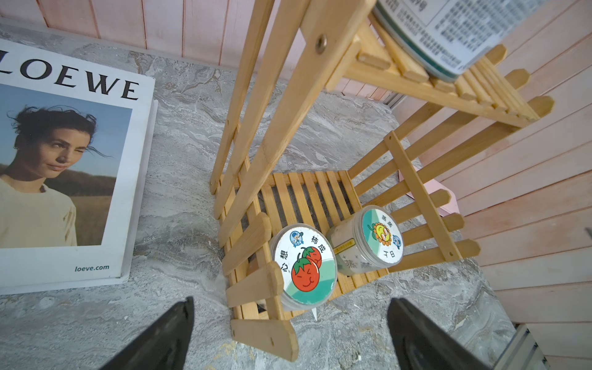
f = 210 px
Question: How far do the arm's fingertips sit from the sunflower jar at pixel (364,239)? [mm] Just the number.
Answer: 202

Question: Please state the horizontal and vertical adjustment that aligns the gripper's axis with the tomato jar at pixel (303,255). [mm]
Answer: right: 13 / down: 72

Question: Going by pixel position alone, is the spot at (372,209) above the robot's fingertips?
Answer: yes

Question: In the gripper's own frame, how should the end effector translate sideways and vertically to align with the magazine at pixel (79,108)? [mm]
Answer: left: 257 / up: 56

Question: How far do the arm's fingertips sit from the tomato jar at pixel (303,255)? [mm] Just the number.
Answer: 129

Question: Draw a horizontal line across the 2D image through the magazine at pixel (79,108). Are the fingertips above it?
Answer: no

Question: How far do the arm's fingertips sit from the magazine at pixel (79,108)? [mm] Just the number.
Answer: 333

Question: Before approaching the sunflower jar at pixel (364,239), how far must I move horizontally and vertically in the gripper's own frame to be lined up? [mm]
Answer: right: 97 / down: 91

